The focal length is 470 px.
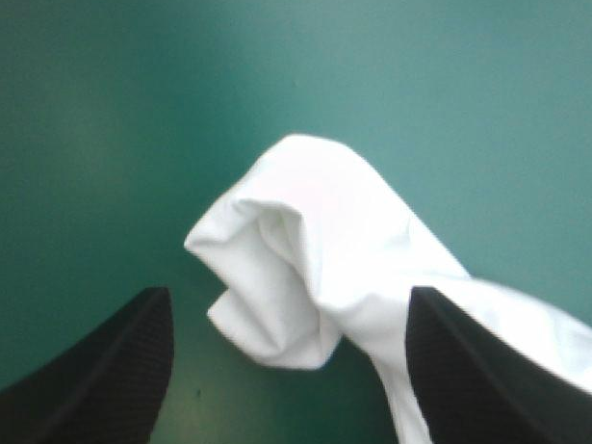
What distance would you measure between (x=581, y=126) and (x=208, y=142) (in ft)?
0.543

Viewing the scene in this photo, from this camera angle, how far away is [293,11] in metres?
0.223

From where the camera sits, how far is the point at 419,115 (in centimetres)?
21.4

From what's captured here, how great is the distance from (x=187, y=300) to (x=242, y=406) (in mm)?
54

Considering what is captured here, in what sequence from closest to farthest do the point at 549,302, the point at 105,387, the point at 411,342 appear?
the point at 105,387 → the point at 411,342 → the point at 549,302

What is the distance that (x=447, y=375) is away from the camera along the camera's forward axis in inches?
3.79

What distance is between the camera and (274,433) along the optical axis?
22.0 centimetres

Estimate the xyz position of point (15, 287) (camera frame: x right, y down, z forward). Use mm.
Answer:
(-140, 33, 240)

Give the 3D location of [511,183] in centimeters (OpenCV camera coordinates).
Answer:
(9.3, -1.7, 20.8)

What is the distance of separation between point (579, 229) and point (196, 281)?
6.64 inches

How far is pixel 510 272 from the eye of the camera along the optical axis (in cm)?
20.6

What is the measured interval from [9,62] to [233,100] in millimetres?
124

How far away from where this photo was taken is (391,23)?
0.711 ft

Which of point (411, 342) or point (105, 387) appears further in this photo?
point (411, 342)

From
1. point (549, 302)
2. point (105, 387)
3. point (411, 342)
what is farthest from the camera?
point (549, 302)

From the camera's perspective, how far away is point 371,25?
0.218 meters

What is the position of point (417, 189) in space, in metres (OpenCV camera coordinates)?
(0.054, -0.015, 0.213)

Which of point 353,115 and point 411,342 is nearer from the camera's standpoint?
point 411,342

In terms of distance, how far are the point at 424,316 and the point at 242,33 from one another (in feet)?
0.570

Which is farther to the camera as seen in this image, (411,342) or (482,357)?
(411,342)

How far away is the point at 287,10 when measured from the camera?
0.223 m

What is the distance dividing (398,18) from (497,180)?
0.086 metres

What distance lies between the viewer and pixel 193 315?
8.93 inches
